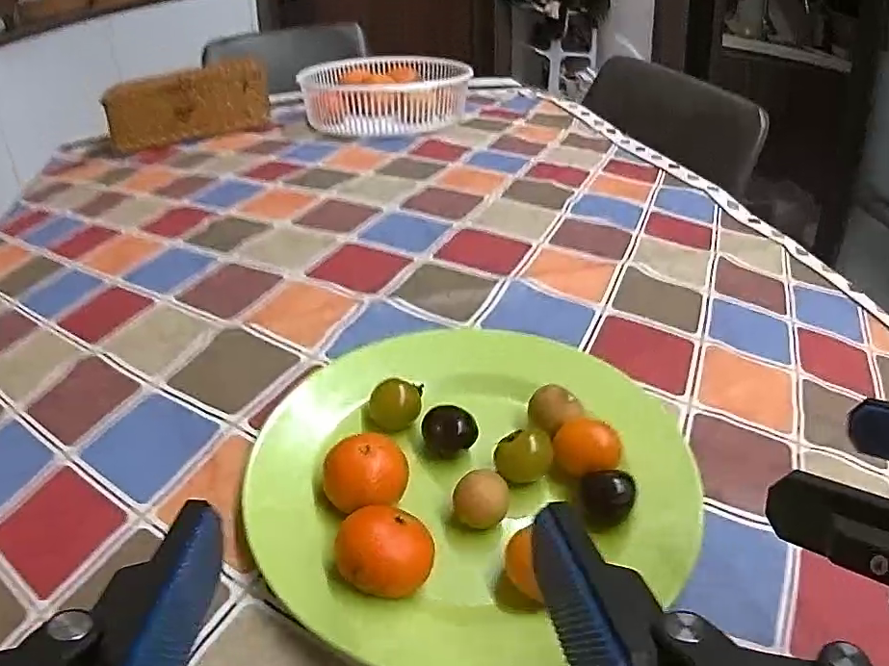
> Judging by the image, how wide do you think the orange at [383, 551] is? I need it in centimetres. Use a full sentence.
A gripper closing on the orange at [383, 551] needs an opening of about 4.0 cm.
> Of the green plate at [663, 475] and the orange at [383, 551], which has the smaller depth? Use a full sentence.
Weighing the green plate at [663, 475] against the orange at [383, 551] for camera distance, the nearer is the orange.
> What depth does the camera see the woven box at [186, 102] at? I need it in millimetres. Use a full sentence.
Measured from the camera, the woven box at [186, 102] is 798 mm away.
